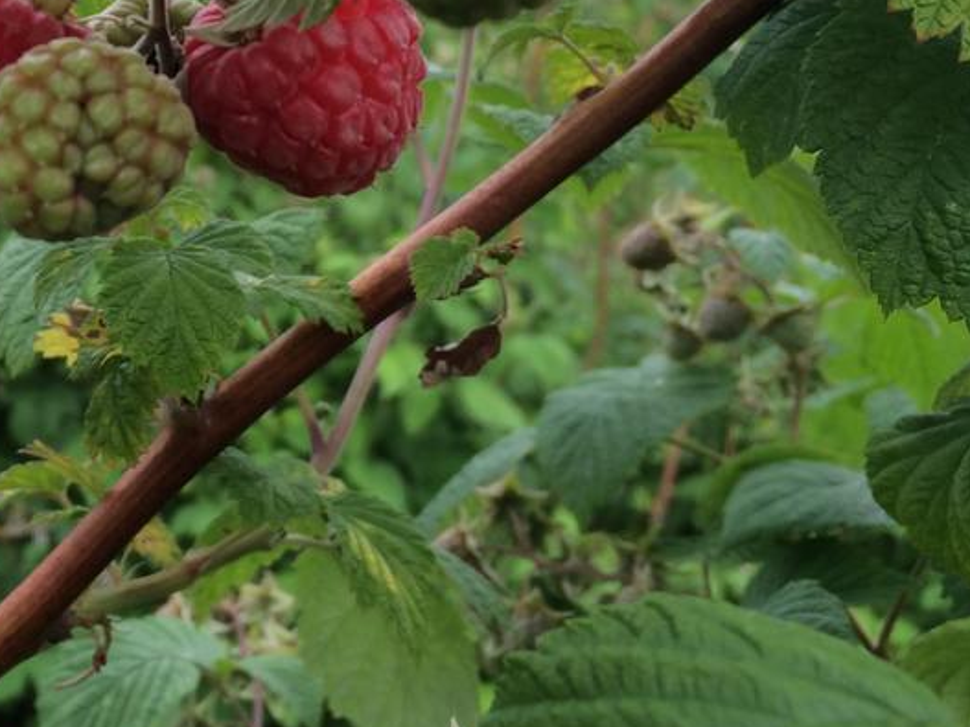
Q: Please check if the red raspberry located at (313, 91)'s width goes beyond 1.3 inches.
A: No.
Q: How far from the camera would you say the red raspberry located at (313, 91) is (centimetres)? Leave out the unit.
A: 23.5
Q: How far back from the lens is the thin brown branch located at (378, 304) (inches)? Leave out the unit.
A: 10.4
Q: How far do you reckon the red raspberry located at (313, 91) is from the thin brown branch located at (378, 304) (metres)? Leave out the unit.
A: 0.037
